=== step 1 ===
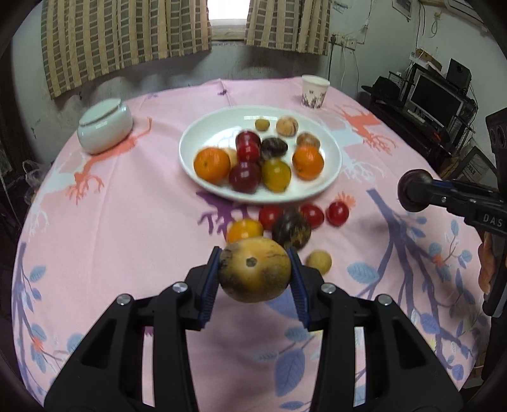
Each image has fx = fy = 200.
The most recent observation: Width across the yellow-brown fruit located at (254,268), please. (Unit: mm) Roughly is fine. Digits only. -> 38
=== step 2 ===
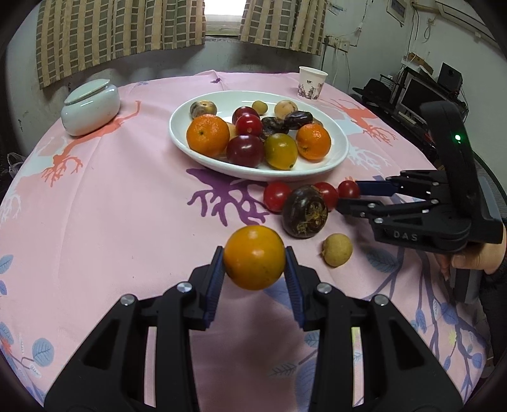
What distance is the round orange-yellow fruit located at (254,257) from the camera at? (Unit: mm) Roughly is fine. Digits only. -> 96
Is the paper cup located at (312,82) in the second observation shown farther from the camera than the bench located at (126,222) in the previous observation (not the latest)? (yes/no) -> yes
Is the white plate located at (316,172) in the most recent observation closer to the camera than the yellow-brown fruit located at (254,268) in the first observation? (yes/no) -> no
